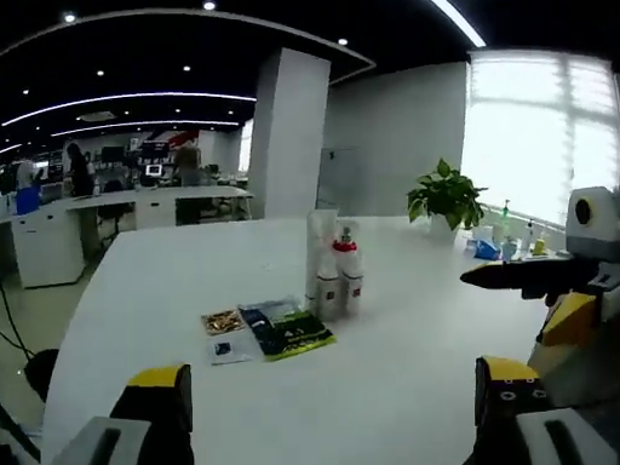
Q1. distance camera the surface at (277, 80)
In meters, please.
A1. 2.5

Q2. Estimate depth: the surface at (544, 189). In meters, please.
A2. 1.5

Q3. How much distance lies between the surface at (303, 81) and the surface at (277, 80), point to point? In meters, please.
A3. 0.3

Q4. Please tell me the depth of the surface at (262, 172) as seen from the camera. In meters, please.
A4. 2.9

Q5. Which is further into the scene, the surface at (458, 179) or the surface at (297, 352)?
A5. surface at (458, 179)

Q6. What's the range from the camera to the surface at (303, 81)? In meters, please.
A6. 2.6

